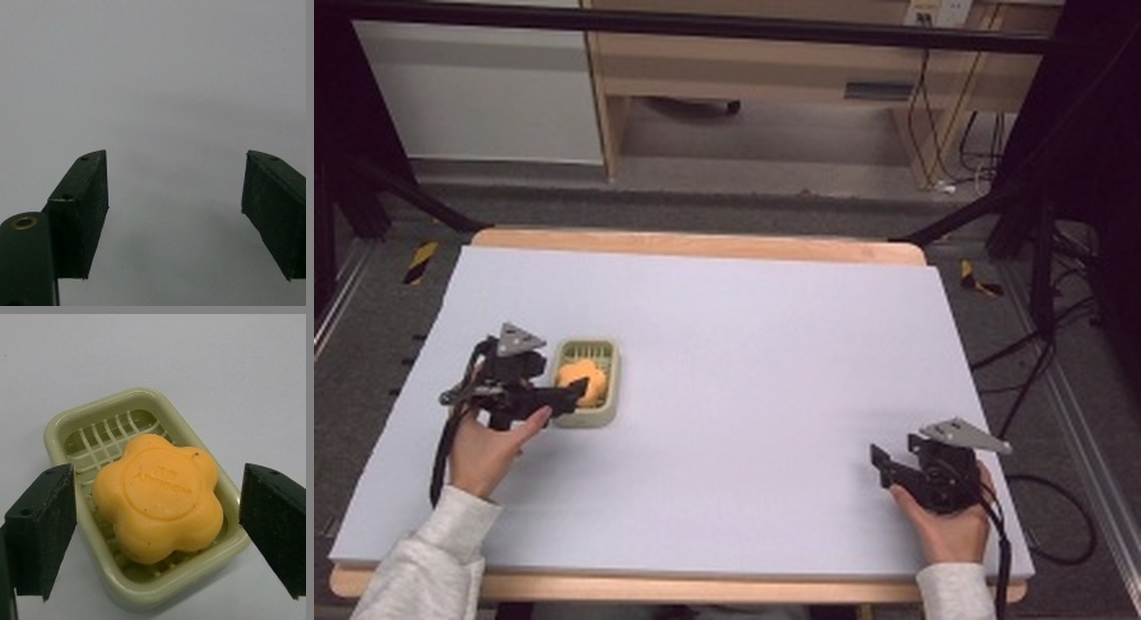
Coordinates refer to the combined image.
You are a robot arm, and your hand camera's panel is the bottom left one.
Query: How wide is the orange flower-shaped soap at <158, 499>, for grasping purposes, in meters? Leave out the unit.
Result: 0.062
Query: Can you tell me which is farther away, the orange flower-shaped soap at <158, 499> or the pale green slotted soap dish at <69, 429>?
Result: pale green slotted soap dish
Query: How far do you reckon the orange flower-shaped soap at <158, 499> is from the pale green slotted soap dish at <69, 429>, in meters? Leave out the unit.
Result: 0.082
